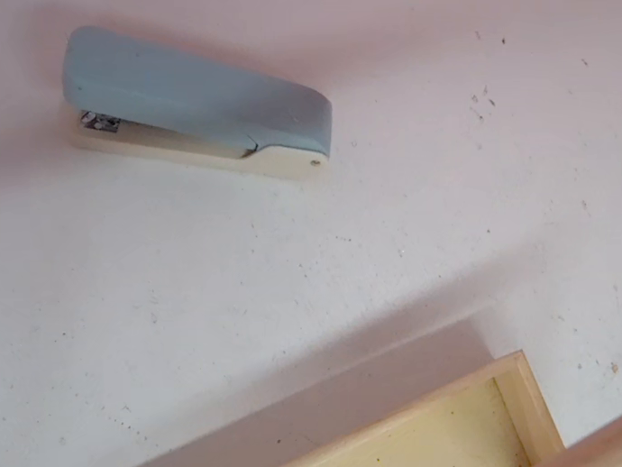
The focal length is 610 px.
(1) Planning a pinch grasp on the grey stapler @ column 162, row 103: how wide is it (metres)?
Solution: 0.064 metres.
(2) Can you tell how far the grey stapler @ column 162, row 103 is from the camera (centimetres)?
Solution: 32.3 centimetres.
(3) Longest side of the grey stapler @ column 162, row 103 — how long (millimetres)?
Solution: 143 millimetres.
